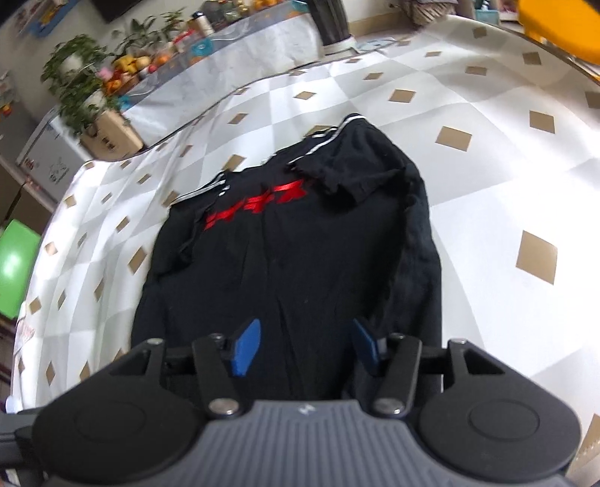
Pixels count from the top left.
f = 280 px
- Is it point 122,112 or point 337,254 that's closer to the camera? Tell me briefly.
- Looks like point 337,254.
- How far is point 469,244 from me, looking through this camera? A rough figure will do. Tell me briefly.
- Maybe 9 inches.
- What distance separates point 528,230 from the camera? A rough figure will do. Tell me briefly.
- 8 inches, roughly.
- How far from the camera would you say point 416,165 is? A rough figure will do. Tell me briefly.
- Roughly 11 inches from the viewpoint.
